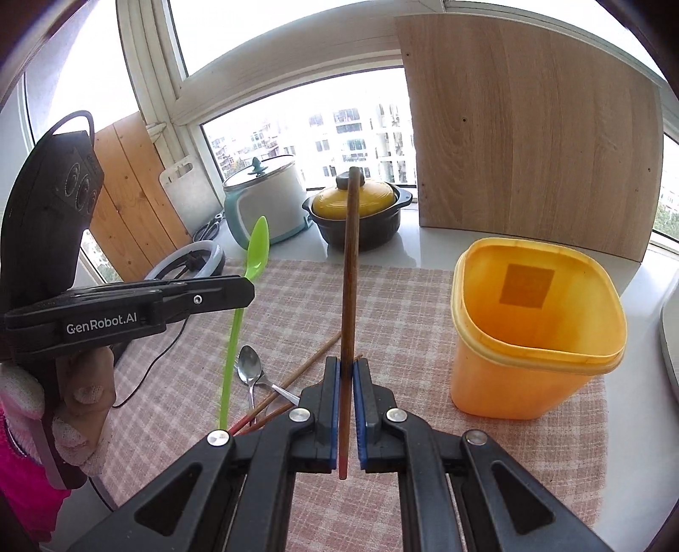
Of the two, pixel column 239, row 296 and pixel column 368, row 81, the one nearest the camera is pixel column 239, row 296.
The camera sees pixel column 548, row 188 at a depth of 0.320 metres.
Pixel column 527, row 292 has a depth from the camera of 0.207 metres.
Relative to the camera, pixel column 280, row 265 sits at a depth of 0.475 metres.
